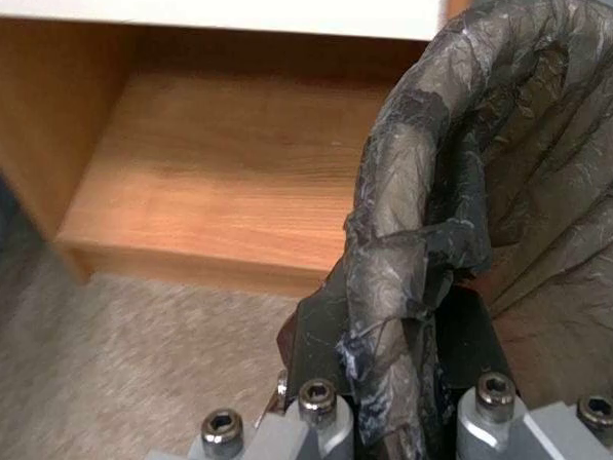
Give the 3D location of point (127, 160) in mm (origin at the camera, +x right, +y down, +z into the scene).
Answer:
(-180, -53, 524)

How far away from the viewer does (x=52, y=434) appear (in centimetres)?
47.3

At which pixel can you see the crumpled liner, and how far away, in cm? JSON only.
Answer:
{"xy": [589, 180], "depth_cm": 17.9}

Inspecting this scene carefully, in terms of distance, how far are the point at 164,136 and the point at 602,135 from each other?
0.442 metres

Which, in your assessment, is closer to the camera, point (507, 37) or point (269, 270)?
point (507, 37)

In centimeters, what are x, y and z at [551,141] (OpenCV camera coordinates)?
(8.7, -2.4, 17.2)

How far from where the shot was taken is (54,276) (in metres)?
0.550

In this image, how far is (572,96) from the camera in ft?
0.528

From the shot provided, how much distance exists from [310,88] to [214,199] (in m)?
0.141

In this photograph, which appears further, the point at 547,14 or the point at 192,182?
the point at 192,182

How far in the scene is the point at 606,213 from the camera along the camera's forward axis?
18.6cm

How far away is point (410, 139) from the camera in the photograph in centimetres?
12.0

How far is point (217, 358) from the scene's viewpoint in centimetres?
48.9

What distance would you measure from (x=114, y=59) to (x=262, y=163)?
0.640 ft

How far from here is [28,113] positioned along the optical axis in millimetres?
450

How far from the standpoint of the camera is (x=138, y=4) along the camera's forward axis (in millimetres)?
304

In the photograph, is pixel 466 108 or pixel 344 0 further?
pixel 344 0

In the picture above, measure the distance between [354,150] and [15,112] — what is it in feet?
0.977
